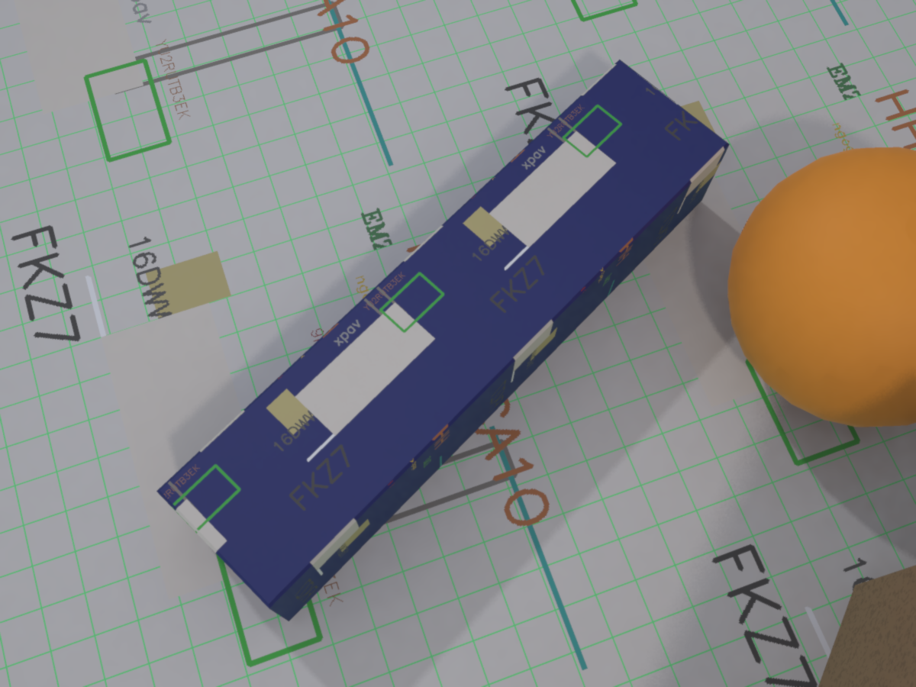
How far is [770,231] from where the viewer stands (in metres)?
0.273

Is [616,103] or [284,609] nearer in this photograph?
[284,609]

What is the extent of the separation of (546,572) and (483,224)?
0.101 meters

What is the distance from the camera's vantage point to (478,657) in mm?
287

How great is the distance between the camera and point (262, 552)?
0.853 ft

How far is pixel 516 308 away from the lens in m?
0.284

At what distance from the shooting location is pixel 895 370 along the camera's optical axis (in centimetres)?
25.7

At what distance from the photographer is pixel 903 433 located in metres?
0.311

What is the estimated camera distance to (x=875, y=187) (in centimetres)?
26.1

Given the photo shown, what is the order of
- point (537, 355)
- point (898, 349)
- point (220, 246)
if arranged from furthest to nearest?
point (220, 246)
point (537, 355)
point (898, 349)

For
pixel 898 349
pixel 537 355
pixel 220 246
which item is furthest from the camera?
pixel 220 246

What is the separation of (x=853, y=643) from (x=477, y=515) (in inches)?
4.23

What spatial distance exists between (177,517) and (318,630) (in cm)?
5.3

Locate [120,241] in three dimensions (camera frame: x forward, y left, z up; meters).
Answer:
(0.330, 0.108, 0.033)

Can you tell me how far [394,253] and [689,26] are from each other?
13.5 cm

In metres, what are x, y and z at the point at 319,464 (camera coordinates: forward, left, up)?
(0.268, 0.036, -0.032)

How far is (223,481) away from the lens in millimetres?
266

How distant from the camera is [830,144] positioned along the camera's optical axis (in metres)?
0.345

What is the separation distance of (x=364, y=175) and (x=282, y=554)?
135mm

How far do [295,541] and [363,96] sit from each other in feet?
0.529

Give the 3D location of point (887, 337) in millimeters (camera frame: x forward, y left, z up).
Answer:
(254, -106, 2)
